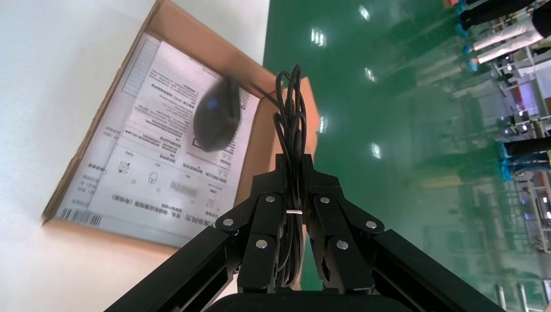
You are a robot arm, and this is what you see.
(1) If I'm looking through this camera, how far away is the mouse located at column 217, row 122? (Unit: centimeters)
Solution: 31.9 centimeters
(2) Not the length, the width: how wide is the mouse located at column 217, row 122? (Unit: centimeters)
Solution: 5.3 centimeters
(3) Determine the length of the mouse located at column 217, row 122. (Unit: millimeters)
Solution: 84 millimeters
